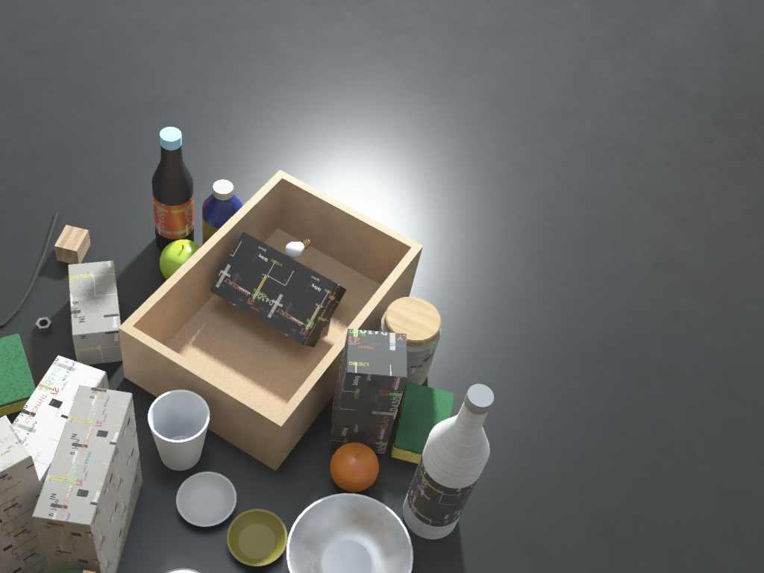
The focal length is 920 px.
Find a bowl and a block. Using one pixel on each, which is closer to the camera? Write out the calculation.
Bowl: pixel (257, 537), depth: about 119.3 cm
Block: pixel (72, 245), depth: about 140.8 cm
Depths: 119.3 < 140.8
Closer to the camera: bowl
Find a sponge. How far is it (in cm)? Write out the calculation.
Pixel: (419, 419)
Opposite edges: (413, 461), (431, 388)
Apparent span = sqrt((431 - 413)^2 + (461 - 388)^2) = 75 px
Real span: about 11.2 cm
Depth = focal length * real span / apparent span = 920 * 11.2 / 75 = 137.4 cm
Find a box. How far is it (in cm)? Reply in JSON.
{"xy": [368, 389], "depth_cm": 117.0}
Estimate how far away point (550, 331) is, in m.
1.483
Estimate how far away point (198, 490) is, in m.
1.222
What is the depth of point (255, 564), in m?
1.158
